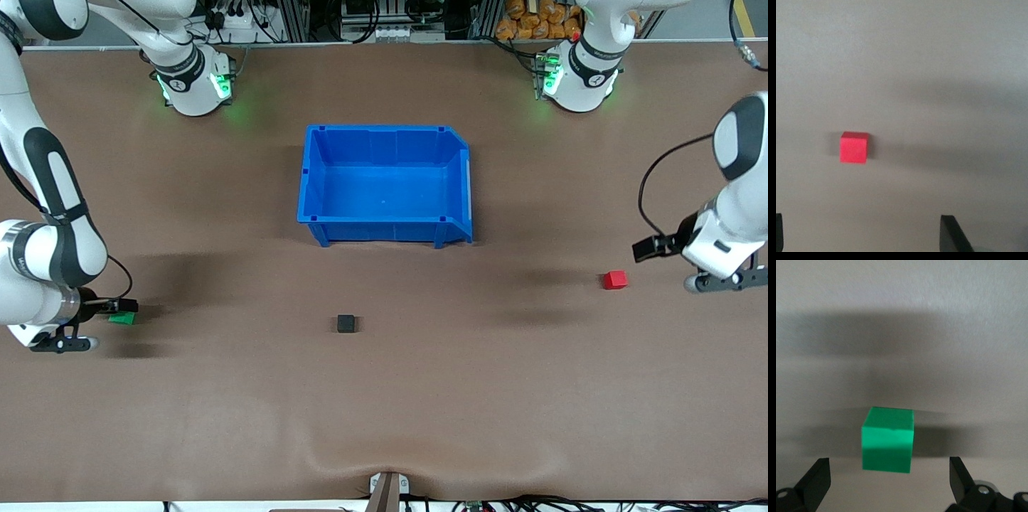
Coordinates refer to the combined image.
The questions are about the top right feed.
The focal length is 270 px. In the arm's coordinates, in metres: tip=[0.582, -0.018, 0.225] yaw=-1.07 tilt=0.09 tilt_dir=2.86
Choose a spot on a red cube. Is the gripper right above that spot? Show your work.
Red cube: at (853, 147)
Going straight down, the gripper lands at: (880, 153)
Gap right in the image ~ -0.035 m
Gap up in the image ~ 0.013 m
Image right, in the arm's axes = (cos(yaw), sin(yaw)) = (cos(-1.07), sin(-1.07)) = (0.480, -0.877)
Image up, in the arm's axes = (-sin(yaw), cos(yaw)) = (0.877, 0.480)
Move = gap right * image right + gap up * image up = -0.035 * (0.480, -0.877) + 0.013 * (0.877, 0.480) = (-0.005, 0.037) m
Target = tip + move = (0.582, -0.018) + (-0.005, 0.037) = (0.577, 0.019) m
Distance to move = sqrt((-0.005)**2 + 0.037**2) = 0.037 m
Lined up (within 0.02 m)? 0.037 >= 0.02, so no
